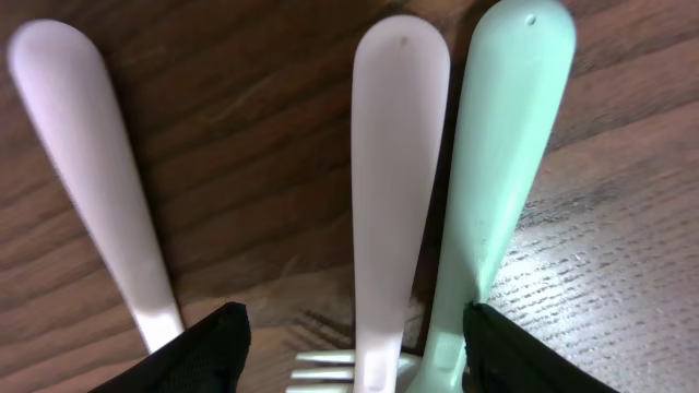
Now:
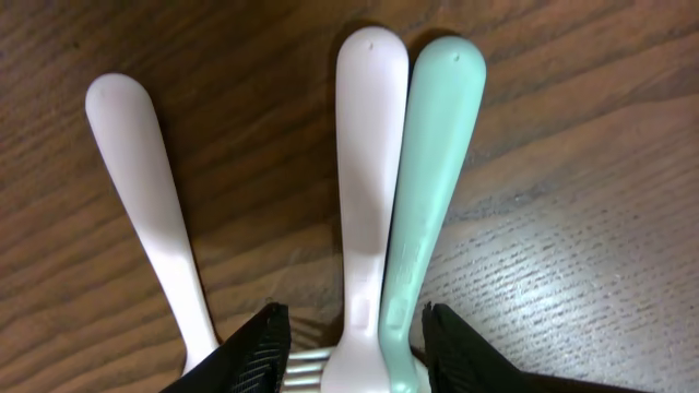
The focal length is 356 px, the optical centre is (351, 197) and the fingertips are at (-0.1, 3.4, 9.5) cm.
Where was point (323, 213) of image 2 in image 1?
[329, 213]
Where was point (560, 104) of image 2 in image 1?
[648, 81]
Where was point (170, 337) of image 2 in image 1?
[137, 354]
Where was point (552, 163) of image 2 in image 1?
[626, 159]
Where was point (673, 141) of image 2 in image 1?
out of view
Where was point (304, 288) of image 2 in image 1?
[302, 304]
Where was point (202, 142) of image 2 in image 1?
[173, 117]
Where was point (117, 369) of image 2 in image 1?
[76, 387]
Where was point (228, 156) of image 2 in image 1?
[207, 137]
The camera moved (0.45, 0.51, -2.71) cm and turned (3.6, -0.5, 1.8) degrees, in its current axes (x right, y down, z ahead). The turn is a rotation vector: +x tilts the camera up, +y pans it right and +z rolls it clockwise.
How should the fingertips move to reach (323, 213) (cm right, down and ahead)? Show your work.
Same point in image 1: (329, 213)
Lens distortion: small
Without the rotation = (329, 213) rotated by (-3.6, 0.5, -1.8) degrees = (333, 236)
Disparity in y = 236 - 213 = 23 px
Pixels from centre = 236 - 197 = 39 px
Depth = (focal length * move down - pixels from centre * move ahead) / disparity = (356 * 0.51 - 39 * (-2.71)) / 23 = (181.56 - (-105.69)) / 23 = 287.25 / 23 = 12.5 cm
Right of the camera = (x - centre x) * depth / focal length = (323 - 351) * 12.5 / 356 = -1.0 cm
Down from the camera = (y - centre y) * depth / focal length = (213 - 197) * 12.5 / 356 = 0.6 cm
Offset = (right, down, depth) - fingertips = (-1.0, 0.6, 12.5) - (-0.1, 3.4, 9.5) = (-0.9, -2.8, 3.0) cm
Would closing now pinch that exact spot? no
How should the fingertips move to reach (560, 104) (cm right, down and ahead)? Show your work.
Same point in image 1: (648, 81)
Lens distortion: small
Without the rotation = (648, 81) rotated by (-3.6, 0.5, -1.8) degrees = (644, 95)
Disparity in x = 644 - 560 = 84 px
Pixels from centre = 644 - 351 = 293 px
Depth = (focal length * move right - pixels from centre * move ahead) / disparity = (356 * 0.45 - 293 * (-2.71)) / 84 = (160.2 - (-794.03)) / 84 = 954.23 / 84 = 11.4 cm
Right of the camera = (x - centre x) * depth / focal length = (560 - 351) * 11.4 / 356 = 6.7 cm
Down from the camera = (y - centre y) * depth / focal length = (104 - 197) * 11.4 / 356 = -3.0 cm
Offset = (right, down, depth) - fingertips = (6.7, -3.0, 11.4) - (-0.1, 3.4, 9.5) = (6.8, -6.4, 1.9) cm
Would closing now pinch that exact spot? no
